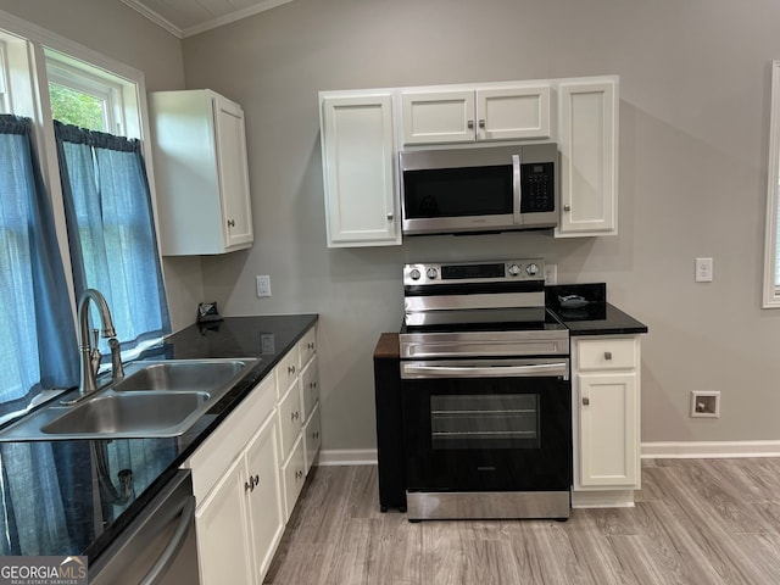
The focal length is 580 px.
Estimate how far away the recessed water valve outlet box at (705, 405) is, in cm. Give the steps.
Edge pixels: (691, 404), (720, 404)
Real size ≈ 16.5 cm
Size in the image = 720 - 691 = 29 px
Depth = focal length × real size / size in the image = 580 × 16.5 / 29 = 330.0 cm
